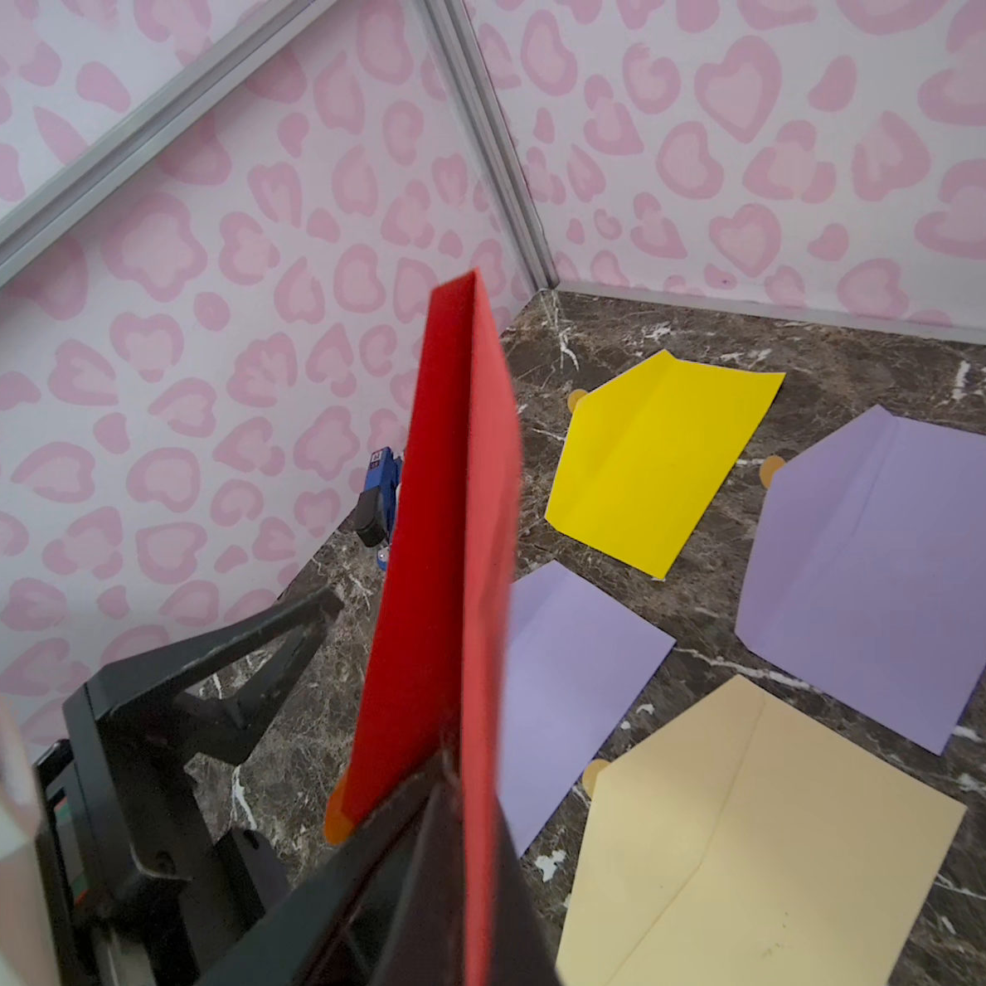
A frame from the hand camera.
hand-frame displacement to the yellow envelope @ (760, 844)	17.9 cm right, 23.4 cm down, 15.2 cm forward
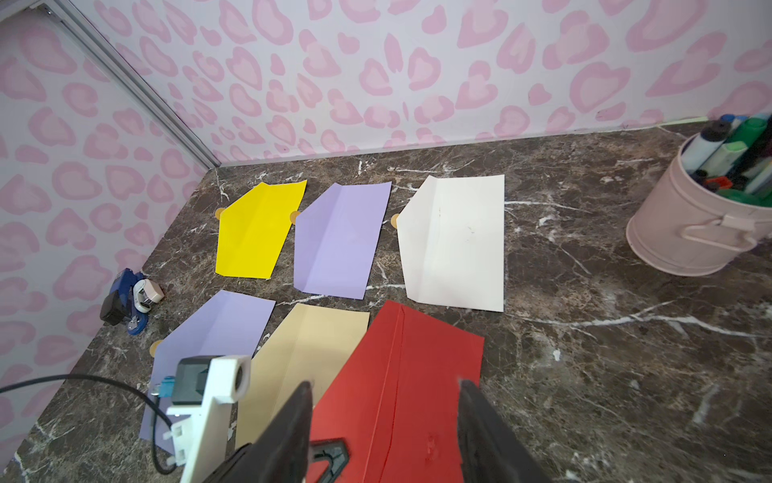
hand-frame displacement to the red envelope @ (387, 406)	0.2 cm right, 12.5 cm down, 8.1 cm forward
